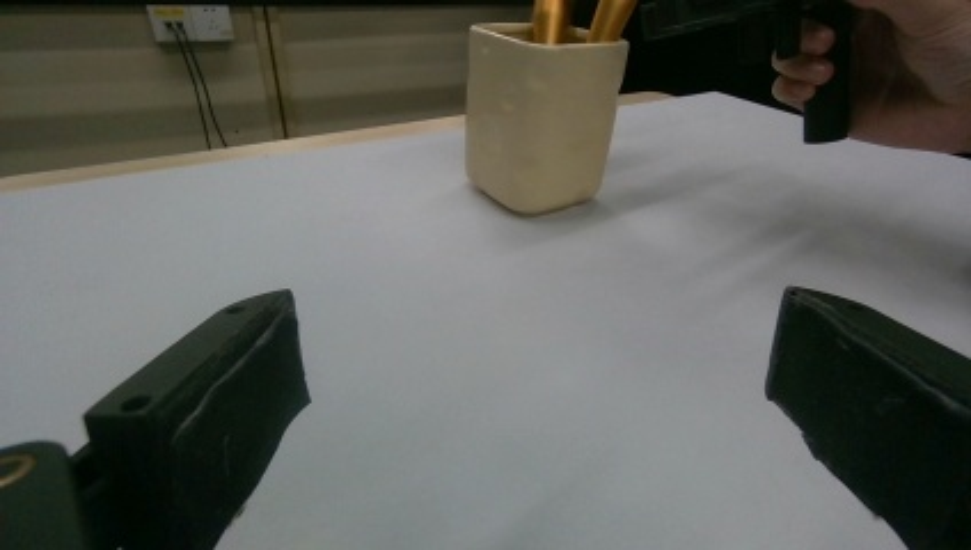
The breadth of the cup is about four inches.
